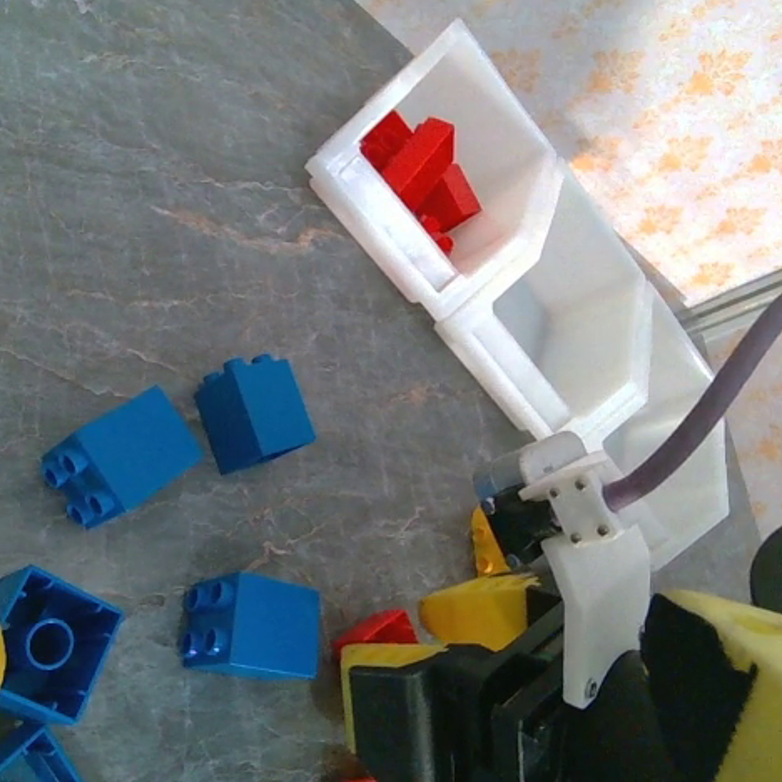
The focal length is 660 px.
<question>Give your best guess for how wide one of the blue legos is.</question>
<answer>4.4 cm.</answer>
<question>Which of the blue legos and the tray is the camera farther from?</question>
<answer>The tray.</answer>
